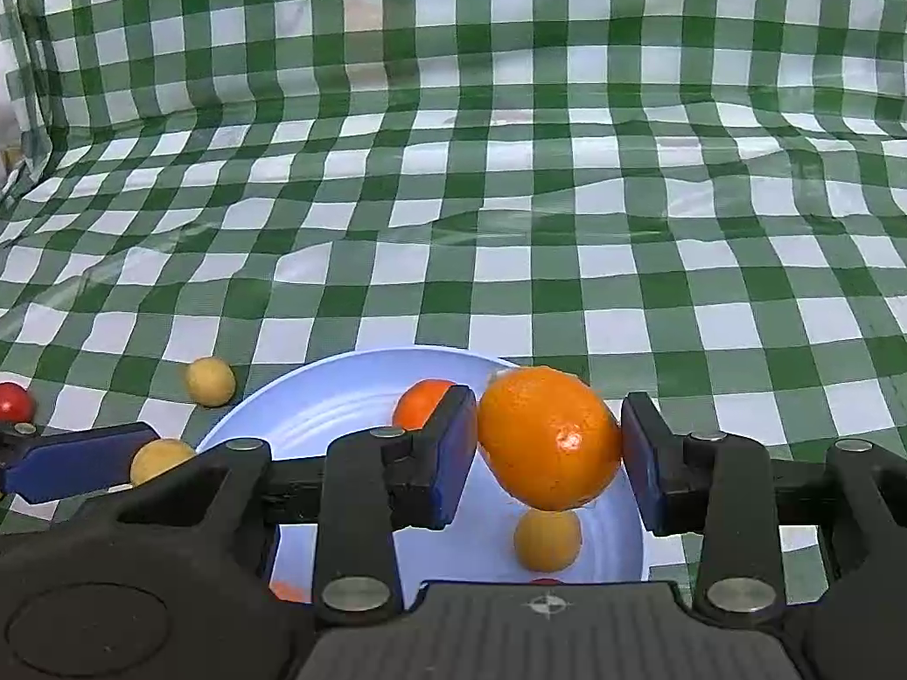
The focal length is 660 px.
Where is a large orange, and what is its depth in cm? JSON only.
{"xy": [547, 436], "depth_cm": 13.1}
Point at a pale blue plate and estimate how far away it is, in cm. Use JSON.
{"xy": [334, 397], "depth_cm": 29.5}
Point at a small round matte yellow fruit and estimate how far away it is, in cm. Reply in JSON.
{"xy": [547, 538], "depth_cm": 23.2}
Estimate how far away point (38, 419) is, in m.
0.281
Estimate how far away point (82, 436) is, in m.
0.148
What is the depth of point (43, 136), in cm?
45.6
